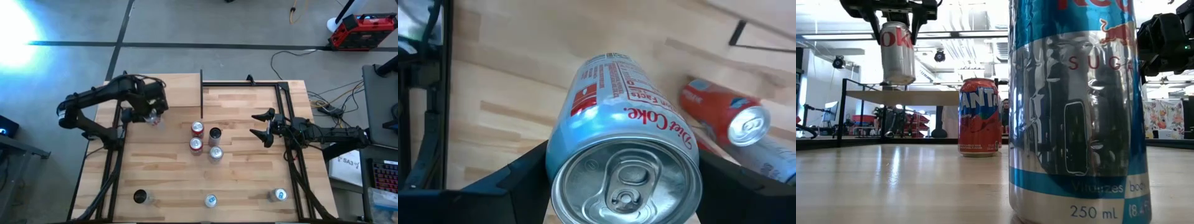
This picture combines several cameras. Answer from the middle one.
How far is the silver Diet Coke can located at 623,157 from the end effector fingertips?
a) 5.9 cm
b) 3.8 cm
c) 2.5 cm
b
